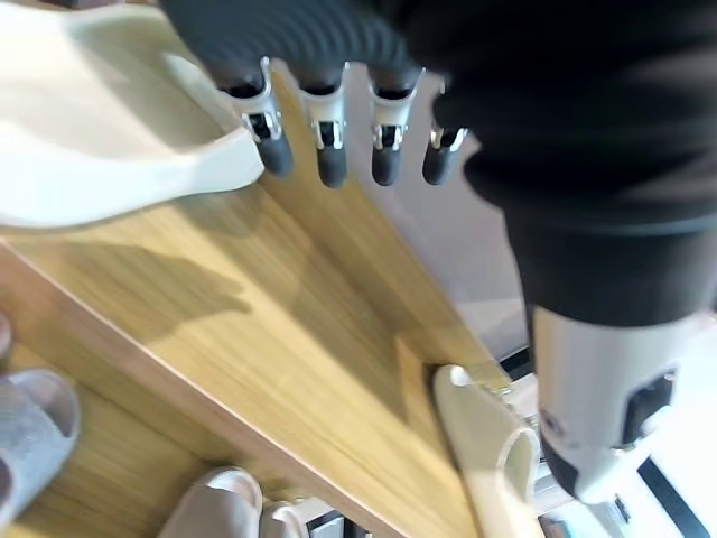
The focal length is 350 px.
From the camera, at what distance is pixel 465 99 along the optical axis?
2.40 inches

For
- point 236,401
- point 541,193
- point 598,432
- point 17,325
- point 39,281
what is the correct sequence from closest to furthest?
point 541,193 → point 598,432 → point 39,281 → point 236,401 → point 17,325

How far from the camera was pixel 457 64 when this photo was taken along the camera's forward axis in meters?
0.06

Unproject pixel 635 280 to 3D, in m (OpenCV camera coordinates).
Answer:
(0.051, -0.002, 0.066)

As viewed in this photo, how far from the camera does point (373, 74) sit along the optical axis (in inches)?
4.26

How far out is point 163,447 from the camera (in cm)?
46.6

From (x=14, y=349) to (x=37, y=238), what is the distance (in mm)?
372

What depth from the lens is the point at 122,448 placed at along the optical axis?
436 mm

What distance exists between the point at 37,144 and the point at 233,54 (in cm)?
11.5

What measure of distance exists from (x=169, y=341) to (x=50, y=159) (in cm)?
8.6

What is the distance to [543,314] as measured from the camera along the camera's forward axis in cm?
8.5

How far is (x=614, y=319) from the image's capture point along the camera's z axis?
7.4cm

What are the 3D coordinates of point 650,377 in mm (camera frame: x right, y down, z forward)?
(67, 20, 82)

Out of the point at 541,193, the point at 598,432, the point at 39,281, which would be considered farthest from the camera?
the point at 39,281

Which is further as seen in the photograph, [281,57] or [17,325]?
[17,325]

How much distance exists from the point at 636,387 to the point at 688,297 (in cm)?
3.0

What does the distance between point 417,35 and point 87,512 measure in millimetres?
545

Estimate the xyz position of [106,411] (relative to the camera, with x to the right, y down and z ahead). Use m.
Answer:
(-0.319, 0.150, 0.429)

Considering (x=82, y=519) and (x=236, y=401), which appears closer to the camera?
(x=236, y=401)

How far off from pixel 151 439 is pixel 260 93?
49.6 cm

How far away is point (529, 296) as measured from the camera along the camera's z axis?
0.280 feet

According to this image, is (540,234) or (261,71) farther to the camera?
(261,71)

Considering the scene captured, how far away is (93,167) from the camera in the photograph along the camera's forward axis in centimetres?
14.8
